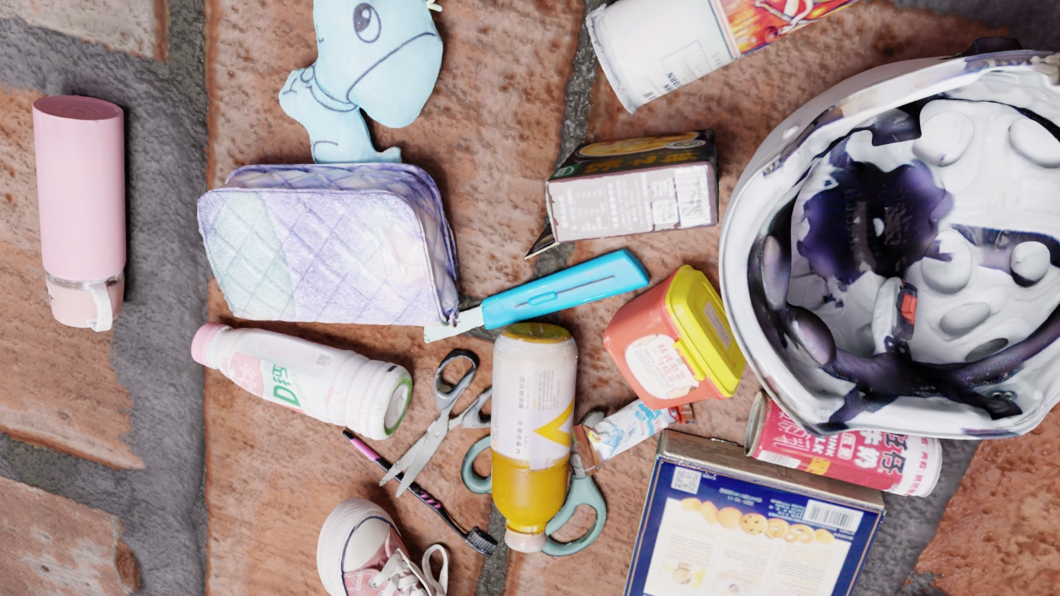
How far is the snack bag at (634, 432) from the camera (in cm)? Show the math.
Opposite edges: (572, 466), (690, 405)
True span across the line of sight ≈ 10.8 cm
Span in the image = √((690 - 572)² + (466 - 405)²) = 133 px
Focal length ≈ 760 px
Distance = focal length · true span / span in the image = 760 · 10.8 / 133 = 61.7 cm
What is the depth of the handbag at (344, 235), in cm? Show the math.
Opposite edges: (203, 245), (455, 245)
True span across the line of sight ≈ 20.2 cm
Span in the image = 455 - 203 = 252 px
Distance = focal length · true span / span in the image = 760 · 20.2 / 252 = 60.9 cm
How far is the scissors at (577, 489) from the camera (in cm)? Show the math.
Opposite edges: (463, 482), (595, 482)
True span across the line of sight ≈ 11.9 cm
Span in the image = 595 - 463 = 132 px
Distance = focal length · true span / span in the image = 760 · 11.9 / 132 = 68.5 cm
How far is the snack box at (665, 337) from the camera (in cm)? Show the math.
Opposite edges: (653, 286), (729, 397)
True span across the line of sight ≈ 10.1 cm
Span in the image = √((729 - 653)² + (397 - 286)²) = 135 px
Distance = focal length · true span / span in the image = 760 · 10.1 / 135 = 56.9 cm
